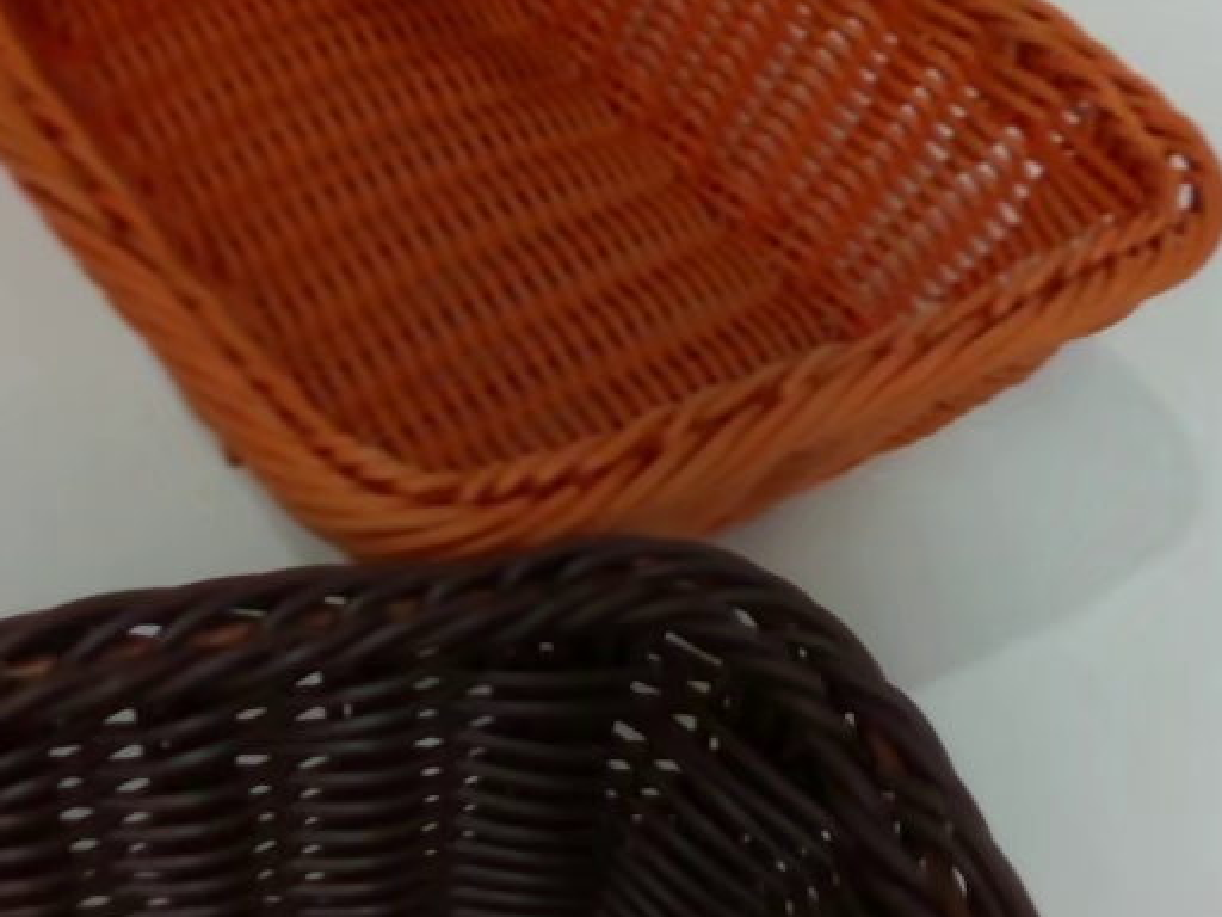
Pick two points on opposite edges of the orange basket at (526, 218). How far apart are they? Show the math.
Physical size ≈ 20.7 cm
Edges: (56, 226), (1220, 226)
Apparent size = 1220 - 56 = 1164 px
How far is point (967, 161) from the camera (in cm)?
32.2
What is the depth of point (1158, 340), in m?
0.386
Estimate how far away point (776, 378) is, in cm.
23.7
